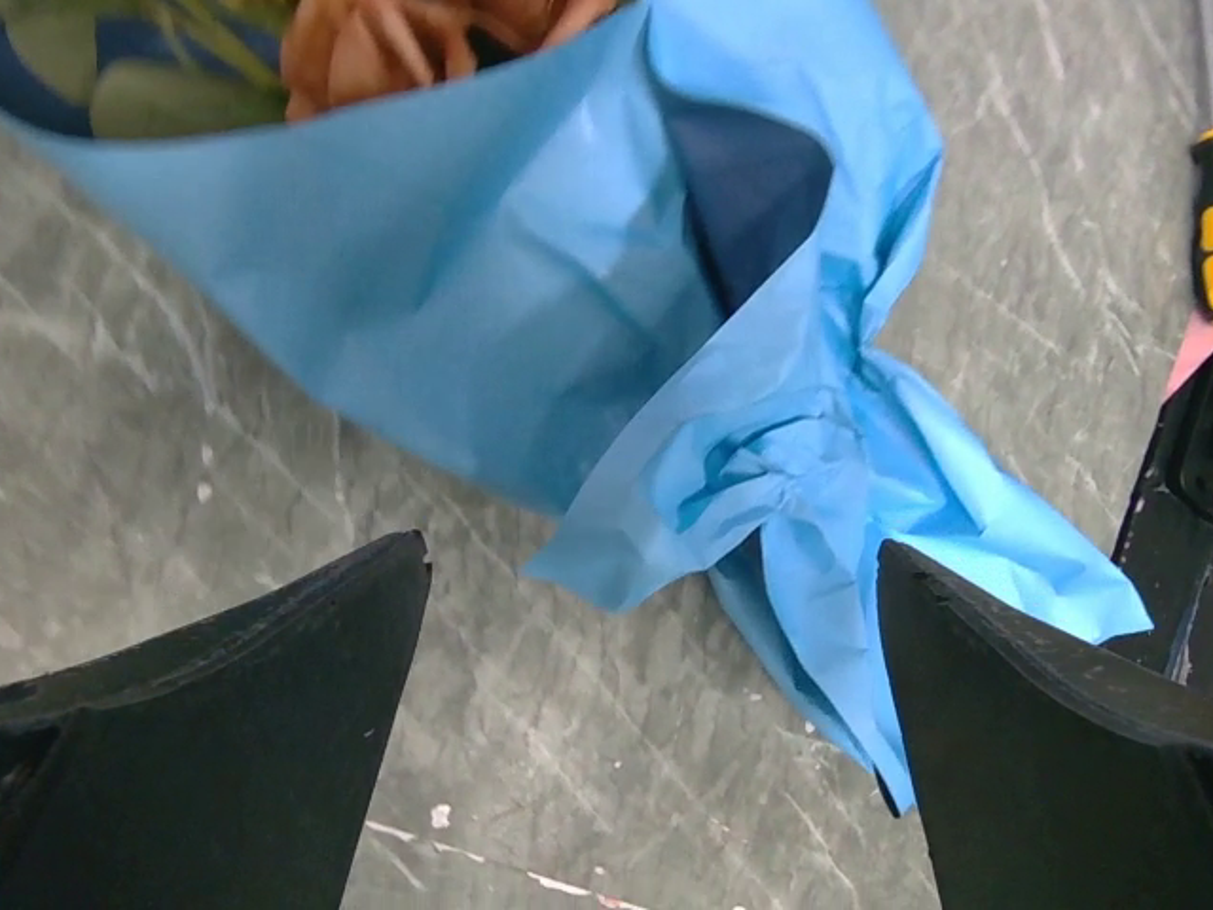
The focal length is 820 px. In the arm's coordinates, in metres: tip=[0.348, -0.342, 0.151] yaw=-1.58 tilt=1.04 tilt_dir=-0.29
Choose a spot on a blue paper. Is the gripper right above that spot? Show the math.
Blue paper: at (569, 256)
Where the gripper would land: (568, 550)
Gap right in the image ~ 0.008 m
Gap up in the image ~ 0.082 m
Image right, in the arm's axes = (cos(yaw), sin(yaw)) = (cos(-1.58), sin(-1.58)) = (-0.009, -1.000)
Image up, in the arm's axes = (-sin(yaw), cos(yaw)) = (1.000, -0.009)
Move = gap right * image right + gap up * image up = 0.008 * (-0.009, -1.000) + 0.082 * (1.000, -0.009) = (0.082, -0.009) m
Target = tip + move = (0.348, -0.342) + (0.082, -0.009) = (0.430, -0.351) m
Length of the move = sqrt(0.082**2 + (-0.009)**2) = 0.082 m
Lined up (within 0.02 m)? 0.082 >= 0.02, so no
